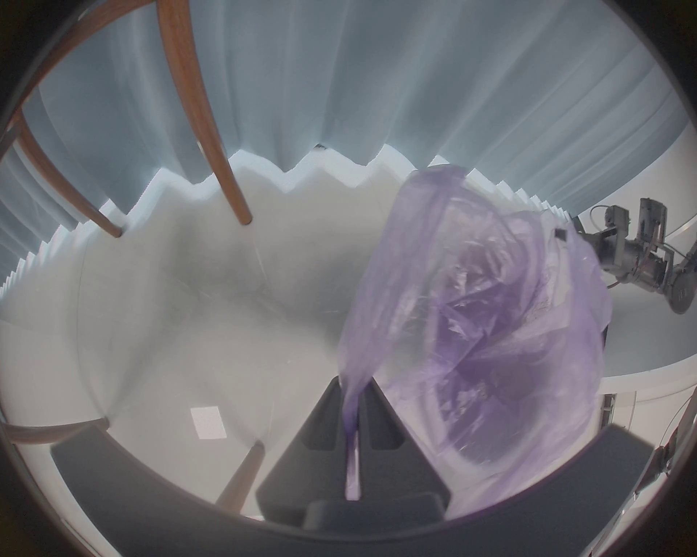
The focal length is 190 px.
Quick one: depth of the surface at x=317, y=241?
It's 37 centimeters away.

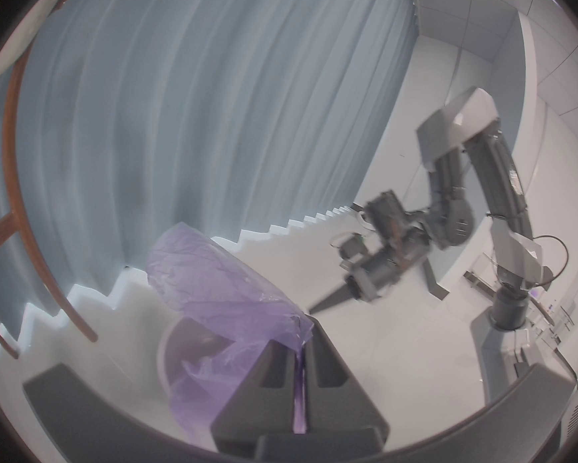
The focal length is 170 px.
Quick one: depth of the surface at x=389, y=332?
It's 62 centimeters away.

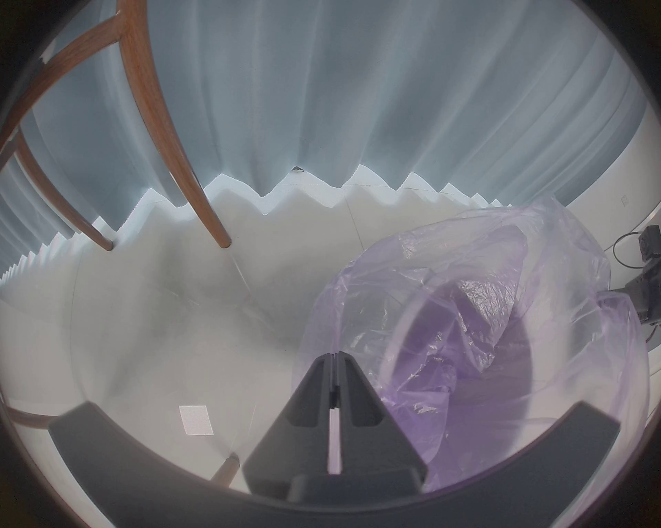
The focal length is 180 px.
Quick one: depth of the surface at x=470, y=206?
It's 62 centimeters away.

